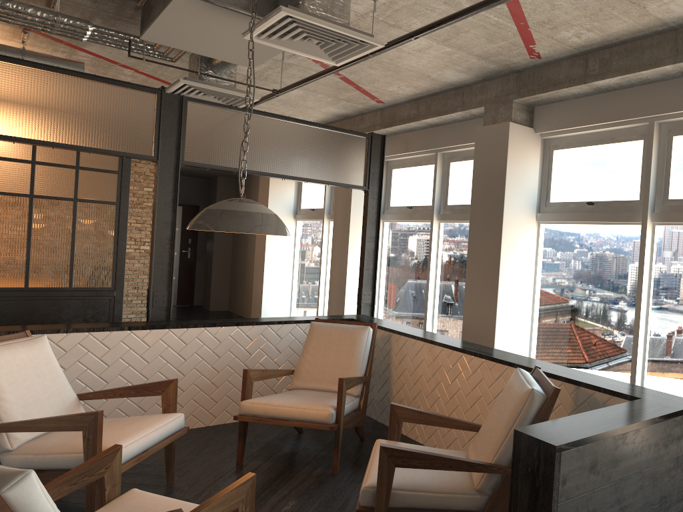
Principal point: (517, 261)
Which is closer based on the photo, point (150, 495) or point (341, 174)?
point (150, 495)

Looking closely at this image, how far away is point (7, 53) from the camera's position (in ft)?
14.9

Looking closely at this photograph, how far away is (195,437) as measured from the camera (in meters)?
4.17

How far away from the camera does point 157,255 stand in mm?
4769

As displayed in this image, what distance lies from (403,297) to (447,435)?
9.65 feet

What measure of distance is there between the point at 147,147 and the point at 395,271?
2972 millimetres

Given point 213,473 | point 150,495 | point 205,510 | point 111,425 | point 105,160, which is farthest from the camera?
point 105,160

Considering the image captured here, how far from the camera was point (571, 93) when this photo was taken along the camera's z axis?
4514 mm

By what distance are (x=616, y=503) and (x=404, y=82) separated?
14.0 ft

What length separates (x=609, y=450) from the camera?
235 centimetres

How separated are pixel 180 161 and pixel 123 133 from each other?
1.45ft

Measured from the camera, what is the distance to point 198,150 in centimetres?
494

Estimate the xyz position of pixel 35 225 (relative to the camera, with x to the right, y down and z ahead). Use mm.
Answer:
(-4353, -330, 5005)

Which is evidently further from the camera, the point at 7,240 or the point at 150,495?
the point at 7,240

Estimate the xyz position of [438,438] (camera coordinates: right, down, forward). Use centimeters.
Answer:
(-59, 134, 420)

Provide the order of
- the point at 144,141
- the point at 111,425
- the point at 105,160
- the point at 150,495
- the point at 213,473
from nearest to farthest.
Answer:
1. the point at 150,495
2. the point at 111,425
3. the point at 213,473
4. the point at 144,141
5. the point at 105,160

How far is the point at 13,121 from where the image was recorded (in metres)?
4.09

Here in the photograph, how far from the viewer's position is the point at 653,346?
4.24 meters

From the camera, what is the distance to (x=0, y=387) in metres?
2.82

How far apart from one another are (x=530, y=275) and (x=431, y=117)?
201 centimetres

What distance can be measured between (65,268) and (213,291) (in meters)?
6.01

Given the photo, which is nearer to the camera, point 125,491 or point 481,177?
point 125,491

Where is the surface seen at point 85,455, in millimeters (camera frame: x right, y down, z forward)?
(-2106, 947, 2706)
